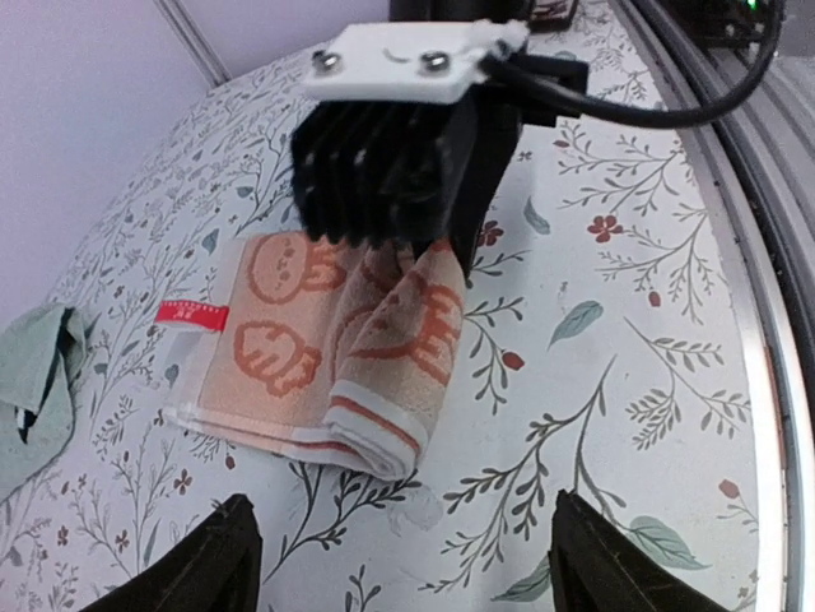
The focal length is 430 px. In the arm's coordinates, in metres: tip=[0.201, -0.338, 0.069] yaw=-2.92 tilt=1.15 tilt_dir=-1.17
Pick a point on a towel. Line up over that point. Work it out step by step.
Towel: pixel (43, 343)
Spot straight below the gripper: (471, 544)
Offset right in the image ≈ -0.356 m
Offset up in the image ≈ 0.136 m
Image right, in the arm's axes = (cos(yaw), sin(yaw)) = (cos(-2.92), sin(-2.92)) = (-0.976, -0.220)
Image up, in the arm's axes = (-sin(yaw), cos(yaw)) = (0.220, -0.976)
Move = offset right × image right + offset up × image up = -0.356 × (-0.976, -0.220) + 0.136 × (0.220, -0.976) = (0.377, -0.054) m
Goal = tip + move = (0.201, -0.338) + (0.377, -0.054) = (0.578, -0.392) m
Distance to move = √(0.377² + (-0.054)²) = 0.381 m
Already lined up (within 0.02 m)? 0.381 ≥ 0.02, so no
